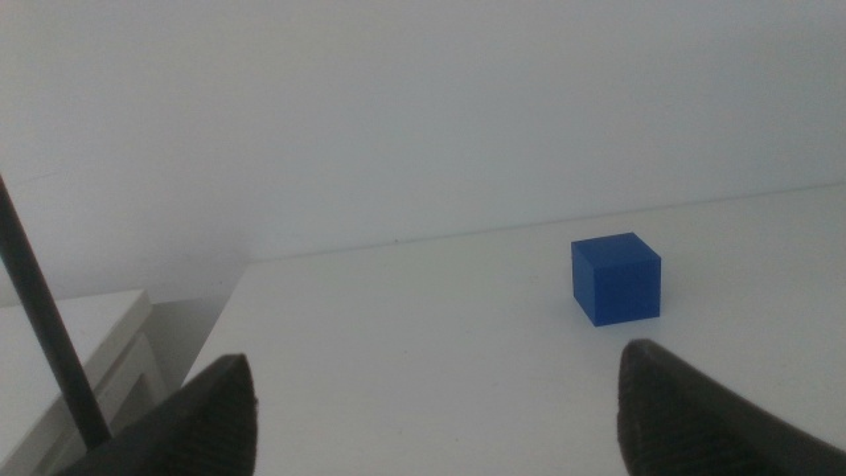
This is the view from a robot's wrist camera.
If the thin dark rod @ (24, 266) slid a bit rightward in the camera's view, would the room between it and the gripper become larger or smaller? smaller
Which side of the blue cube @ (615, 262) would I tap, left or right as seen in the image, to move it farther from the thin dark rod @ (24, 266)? left
